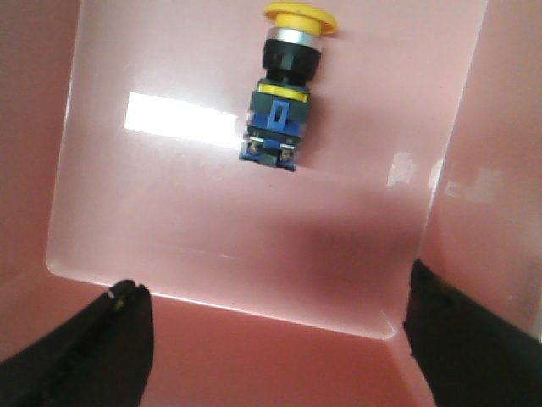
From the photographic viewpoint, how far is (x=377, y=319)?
0.26 meters

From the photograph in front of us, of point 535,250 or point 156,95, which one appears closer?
point 535,250

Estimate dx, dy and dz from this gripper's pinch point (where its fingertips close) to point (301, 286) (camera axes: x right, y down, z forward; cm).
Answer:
(1.7, 2.4, 13.8)

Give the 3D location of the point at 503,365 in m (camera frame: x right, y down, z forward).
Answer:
(0.040, 0.029, 0.071)

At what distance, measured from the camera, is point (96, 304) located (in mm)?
97

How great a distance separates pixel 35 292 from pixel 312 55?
0.20m

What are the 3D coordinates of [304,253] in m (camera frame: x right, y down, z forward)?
(0.022, 0.036, 0.251)

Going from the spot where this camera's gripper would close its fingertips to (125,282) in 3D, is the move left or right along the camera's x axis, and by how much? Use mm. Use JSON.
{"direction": "left", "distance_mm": 41}

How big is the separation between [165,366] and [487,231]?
0.16m

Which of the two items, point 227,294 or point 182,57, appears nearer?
point 182,57

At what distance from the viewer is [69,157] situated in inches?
9.42

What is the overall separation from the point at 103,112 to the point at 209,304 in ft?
0.42

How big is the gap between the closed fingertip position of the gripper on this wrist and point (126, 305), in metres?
0.04

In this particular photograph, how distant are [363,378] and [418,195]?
0.351 ft

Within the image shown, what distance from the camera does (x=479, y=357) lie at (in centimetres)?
7.9

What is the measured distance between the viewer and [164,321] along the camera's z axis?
0.760 ft

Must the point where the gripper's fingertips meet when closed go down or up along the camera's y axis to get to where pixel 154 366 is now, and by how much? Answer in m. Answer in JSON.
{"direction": "down", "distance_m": 0.050}

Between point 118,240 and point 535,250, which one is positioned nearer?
point 535,250

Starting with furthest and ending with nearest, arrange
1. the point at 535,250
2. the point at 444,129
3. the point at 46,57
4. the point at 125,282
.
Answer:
1. the point at 444,129
2. the point at 46,57
3. the point at 535,250
4. the point at 125,282

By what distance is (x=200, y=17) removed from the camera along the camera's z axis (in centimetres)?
23.0

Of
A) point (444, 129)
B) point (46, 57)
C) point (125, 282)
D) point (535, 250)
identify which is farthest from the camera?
point (444, 129)

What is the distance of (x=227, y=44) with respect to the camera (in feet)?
0.76

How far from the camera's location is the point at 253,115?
0.666 ft

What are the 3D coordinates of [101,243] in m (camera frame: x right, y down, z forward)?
(-0.098, 0.029, 0.247)

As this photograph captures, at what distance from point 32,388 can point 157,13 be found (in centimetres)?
20.9

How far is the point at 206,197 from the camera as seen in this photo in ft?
0.80

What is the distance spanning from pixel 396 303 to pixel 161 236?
148mm
